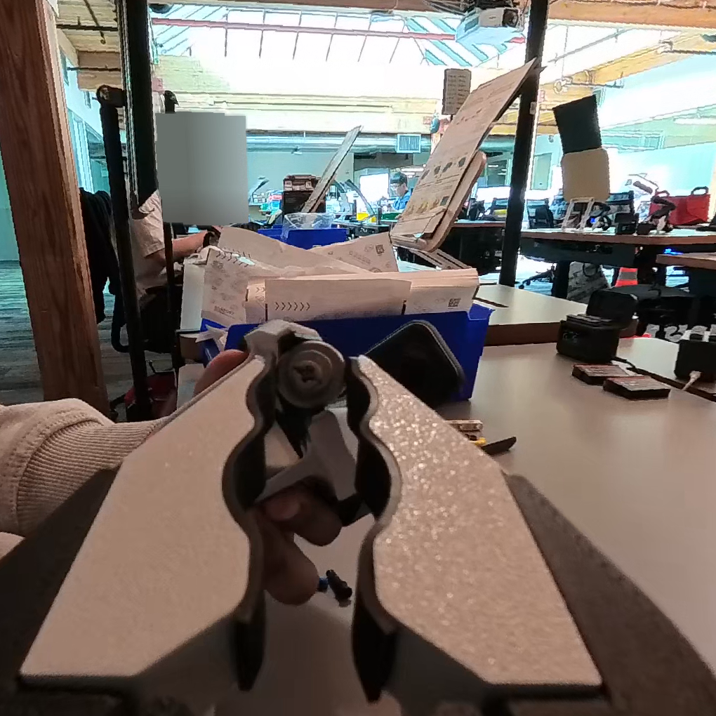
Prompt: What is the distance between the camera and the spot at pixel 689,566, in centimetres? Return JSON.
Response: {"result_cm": 34.7}

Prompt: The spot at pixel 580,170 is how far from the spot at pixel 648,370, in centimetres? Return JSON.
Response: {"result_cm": 241.3}

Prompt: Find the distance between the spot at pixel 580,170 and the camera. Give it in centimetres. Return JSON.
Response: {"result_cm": 291.8}

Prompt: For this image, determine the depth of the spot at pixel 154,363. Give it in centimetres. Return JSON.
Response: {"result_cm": 250.1}

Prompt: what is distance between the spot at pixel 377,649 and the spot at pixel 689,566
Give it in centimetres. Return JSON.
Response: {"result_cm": 35.0}

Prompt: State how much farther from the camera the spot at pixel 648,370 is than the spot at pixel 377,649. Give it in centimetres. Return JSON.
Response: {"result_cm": 70.7}

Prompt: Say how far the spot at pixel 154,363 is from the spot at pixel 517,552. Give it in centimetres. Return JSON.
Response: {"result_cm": 260.2}

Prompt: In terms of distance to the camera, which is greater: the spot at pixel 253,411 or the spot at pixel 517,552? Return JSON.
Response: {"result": "spot at pixel 253,411"}

